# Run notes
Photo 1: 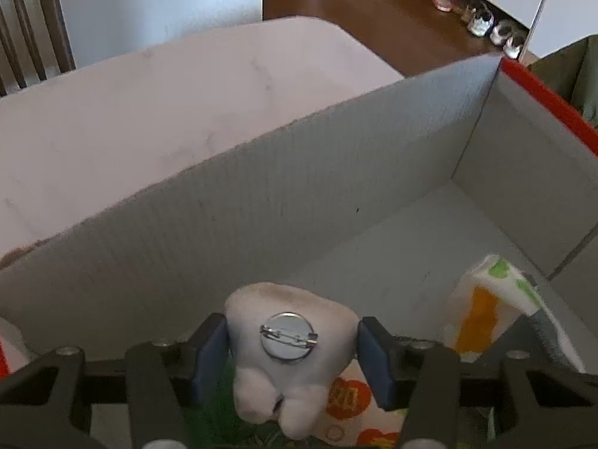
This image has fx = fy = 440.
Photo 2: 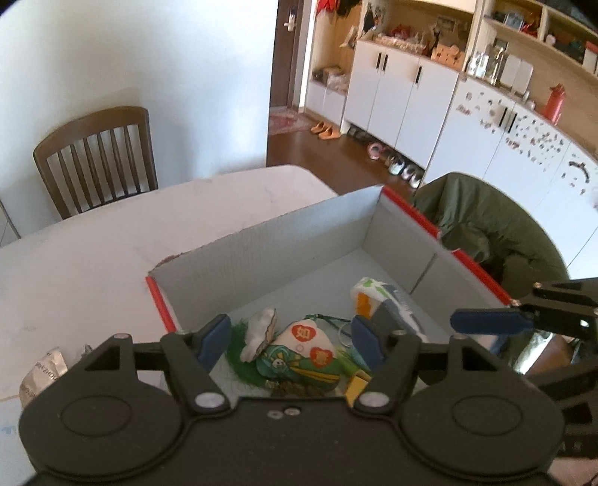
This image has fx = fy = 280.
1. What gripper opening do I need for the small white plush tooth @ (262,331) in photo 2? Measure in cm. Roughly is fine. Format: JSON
{"result_cm": 3}
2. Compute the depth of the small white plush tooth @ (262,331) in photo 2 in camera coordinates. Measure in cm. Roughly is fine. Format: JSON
{"result_cm": 25}
